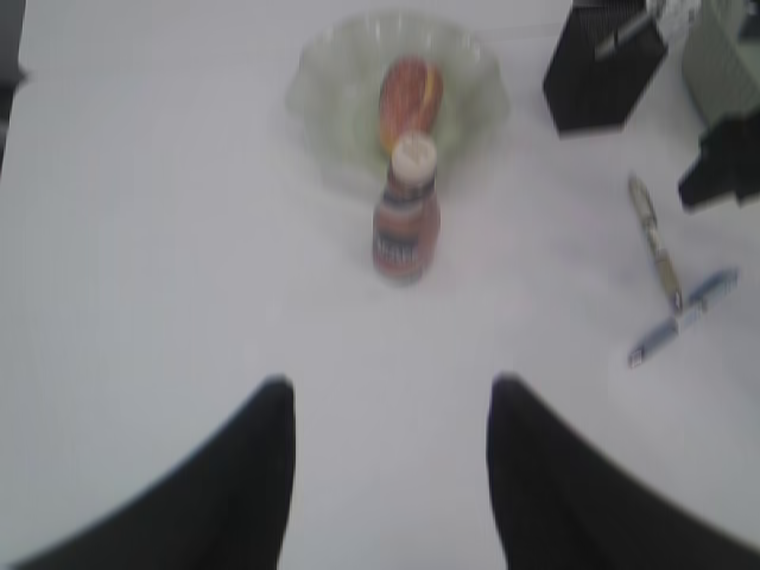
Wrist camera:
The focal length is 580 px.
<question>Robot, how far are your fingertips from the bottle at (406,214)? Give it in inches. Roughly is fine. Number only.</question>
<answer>13</answer>
